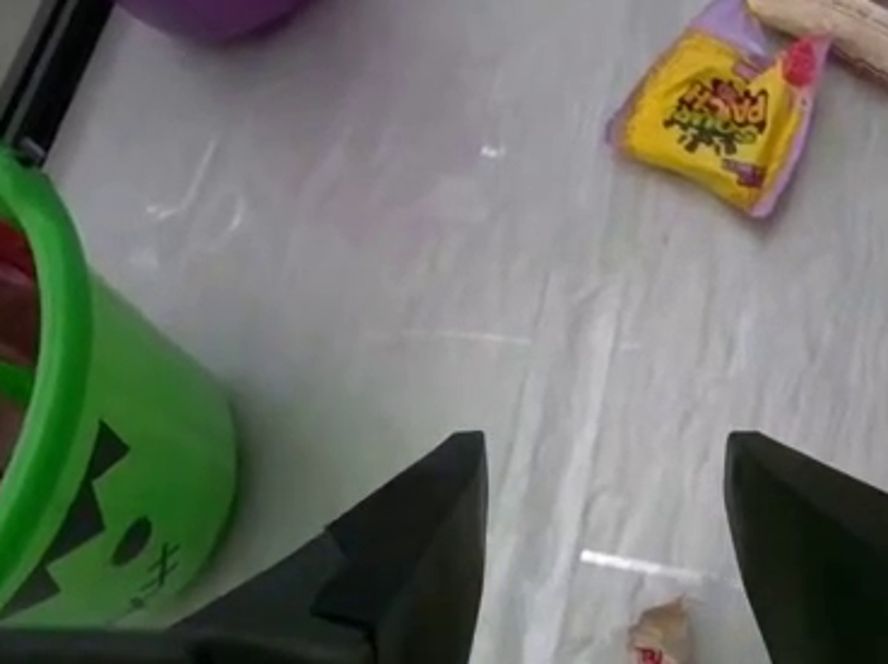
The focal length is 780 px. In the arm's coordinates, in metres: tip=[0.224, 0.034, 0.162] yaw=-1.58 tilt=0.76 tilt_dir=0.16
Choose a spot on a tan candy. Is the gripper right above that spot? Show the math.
Tan candy: at (802, 8)
Spot straight below the gripper: (649, 591)
Error right in the image ≈ 0.074 m
Error up in the image ≈ 0.220 m
Image right, in the arm's axes = (cos(yaw), sin(yaw)) = (cos(-1.58), sin(-1.58)) = (-0.009, -1.000)
Image up, in the arm's axes = (-sin(yaw), cos(yaw)) = (1.000, -0.009)
Move = error right × image right + error up × image up = 0.074 × (-0.009, -1.000) + 0.220 × (1.000, -0.009) = (0.219, -0.076) m
Goal = tip + move = (0.224, 0.034) + (0.219, -0.076) = (0.443, -0.042) m
Length of the move = √(0.219² + (-0.076)²) = 0.232 m
Lined up (within 0.02 m)? 0.232 ≥ 0.02, so no
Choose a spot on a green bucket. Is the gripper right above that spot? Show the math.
Green bucket: at (90, 542)
Spot straight below the gripper: (649, 591)
Error right in the image ≈ -0.146 m
Error up in the image ≈ 0.007 m
Image right, in the arm's axes = (cos(yaw), sin(yaw)) = (cos(-1.58), sin(-1.58)) = (-0.009, -1.000)
Image up, in the arm's axes = (-sin(yaw), cos(yaw)) = (1.000, -0.009)
Move = error right × image right + error up × image up = -0.146 × (-0.009, -1.000) + 0.007 × (1.000, -0.009) = (0.008, 0.146) m
Goal = tip + move = (0.224, 0.034) + (0.008, 0.146) = (0.232, 0.180) m
Length of the move = √(0.008² + 0.146²) = 0.146 m
Lined up (within 0.02 m)? 0.146 ≥ 0.02, so no
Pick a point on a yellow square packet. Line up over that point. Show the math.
Yellow square packet: at (711, 121)
Spot straight below the gripper: (649, 591)
Error right in the image ≈ 0.034 m
Error up in the image ≈ 0.172 m
Image right, in the arm's axes = (cos(yaw), sin(yaw)) = (cos(-1.58), sin(-1.58)) = (-0.009, -1.000)
Image up, in the arm's axes = (-sin(yaw), cos(yaw)) = (1.000, -0.009)
Move = error right × image right + error up × image up = 0.034 × (-0.009, -1.000) + 0.172 × (1.000, -0.009) = (0.172, -0.036) m
Goal = tip + move = (0.224, 0.034) + (0.172, -0.036) = (0.396, -0.002) m
Length of the move = √(0.172² + (-0.036)²) = 0.176 m
Lined up already (within 0.02 m)? 0.176 ≥ 0.02, so no
